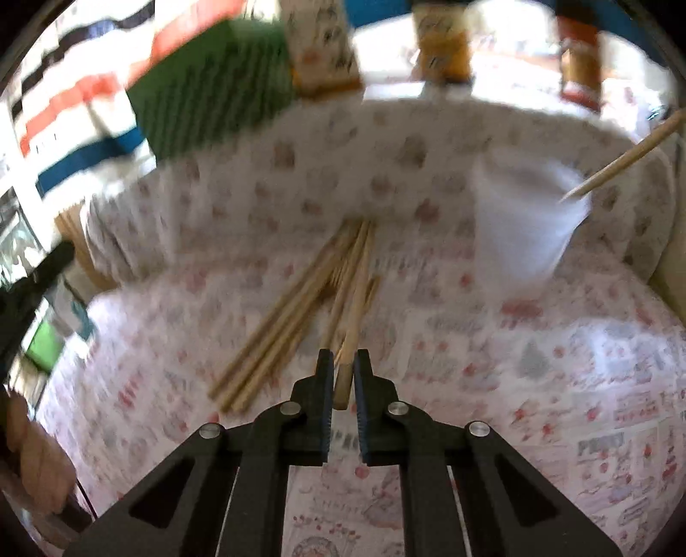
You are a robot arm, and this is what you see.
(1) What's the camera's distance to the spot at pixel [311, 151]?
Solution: 9.6 inches
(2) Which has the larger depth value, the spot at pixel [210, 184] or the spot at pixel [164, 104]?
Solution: the spot at pixel [210, 184]
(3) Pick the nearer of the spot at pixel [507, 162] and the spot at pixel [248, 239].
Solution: the spot at pixel [507, 162]
